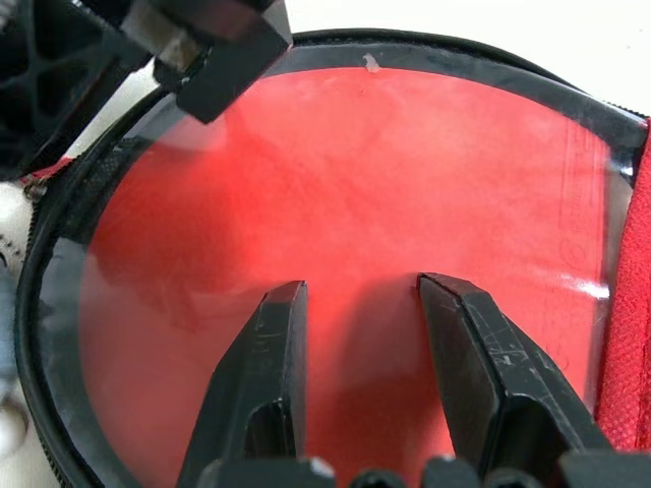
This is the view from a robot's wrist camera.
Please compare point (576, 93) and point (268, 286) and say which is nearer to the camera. Point (268, 286)
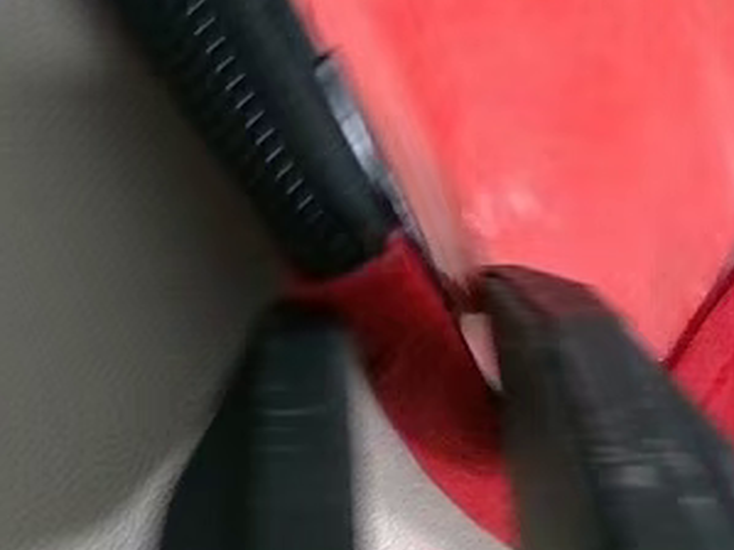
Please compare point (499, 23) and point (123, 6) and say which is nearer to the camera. Point (123, 6)
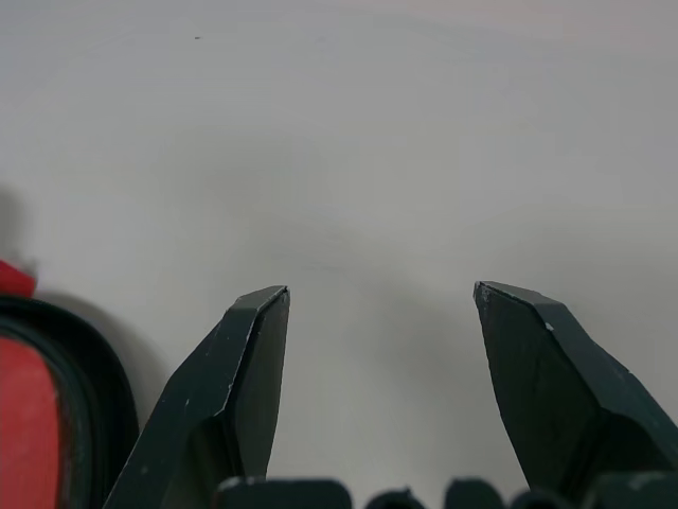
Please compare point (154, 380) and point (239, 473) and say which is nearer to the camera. Point (239, 473)
